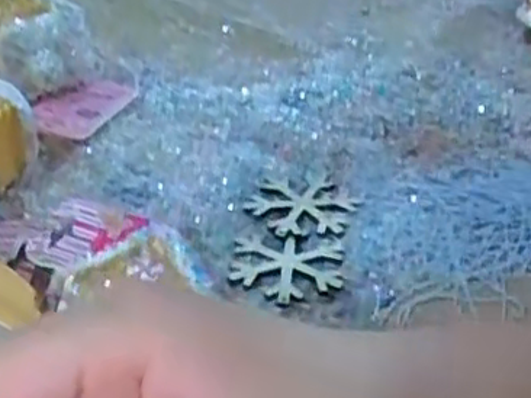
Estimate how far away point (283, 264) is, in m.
0.414
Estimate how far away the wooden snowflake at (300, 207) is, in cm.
44.9
